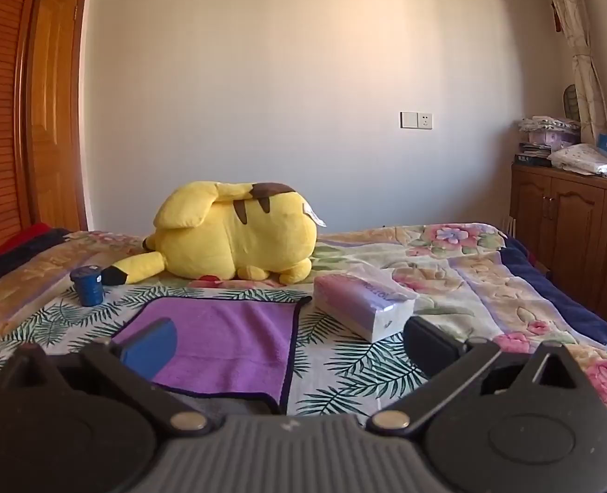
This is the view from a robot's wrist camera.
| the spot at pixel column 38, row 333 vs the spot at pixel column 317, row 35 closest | The spot at pixel column 38, row 333 |
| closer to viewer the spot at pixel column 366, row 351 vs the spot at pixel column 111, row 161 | The spot at pixel column 366, row 351 |
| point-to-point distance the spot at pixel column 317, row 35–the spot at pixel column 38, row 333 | 172.7 centimetres |
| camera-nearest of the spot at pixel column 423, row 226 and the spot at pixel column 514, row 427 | The spot at pixel column 514, row 427 |
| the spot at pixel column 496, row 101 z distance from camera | 153.8 centimetres |
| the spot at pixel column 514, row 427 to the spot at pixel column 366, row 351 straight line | 42.8 centimetres |
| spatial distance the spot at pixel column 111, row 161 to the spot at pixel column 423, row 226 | 173.0 centimetres |
